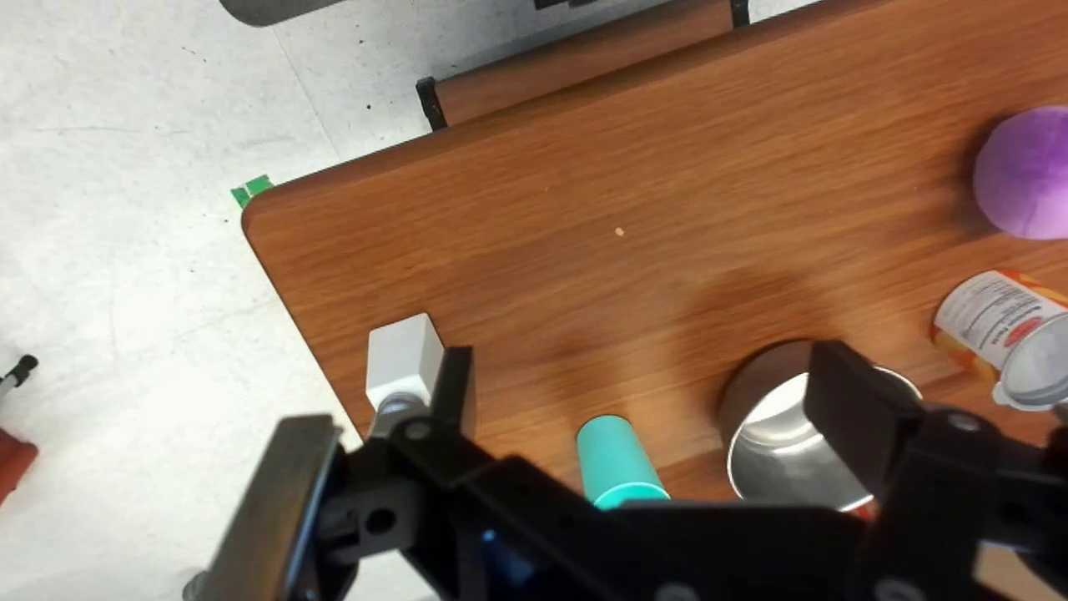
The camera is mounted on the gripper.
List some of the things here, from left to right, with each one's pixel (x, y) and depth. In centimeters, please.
1. white box: [405, 356]; 32.0 cm
2. teal cup: [616, 469]; 35.3 cm
3. metal bowl: [775, 454]; 40.8 cm
4. tin can: [1005, 328]; 32.4 cm
5. purple ball: [1020, 176]; 29.2 cm

